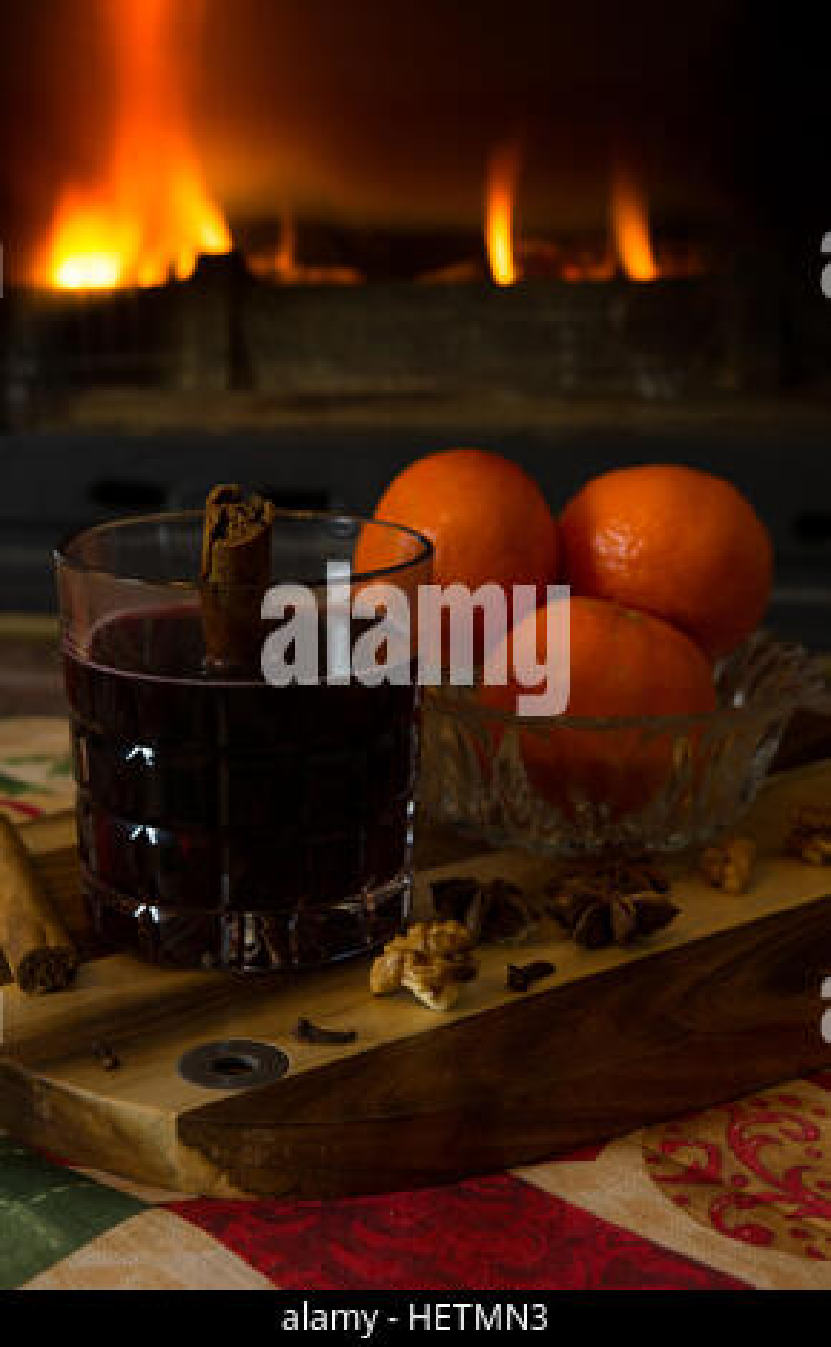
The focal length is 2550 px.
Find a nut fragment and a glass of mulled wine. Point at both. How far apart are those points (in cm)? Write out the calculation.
Nut fragment: pixel (425, 964), depth ≈ 55.7 cm
Glass of mulled wine: pixel (236, 749), depth ≈ 56.5 cm
Difference across the image ≈ 6.3 cm
Depth difference = 56.5 − 55.7 = 0.8 cm
Total distance = √(difference across the image² + depth difference²) = √(6.3² + 0.8²) = 6.4 cm
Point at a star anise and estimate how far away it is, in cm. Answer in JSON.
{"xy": [611, 904], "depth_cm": 58.4}
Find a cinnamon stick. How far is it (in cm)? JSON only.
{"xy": [236, 577], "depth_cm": 56.6}
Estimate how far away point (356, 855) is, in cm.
58.3
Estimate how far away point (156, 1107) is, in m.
0.509
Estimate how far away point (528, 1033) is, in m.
0.544
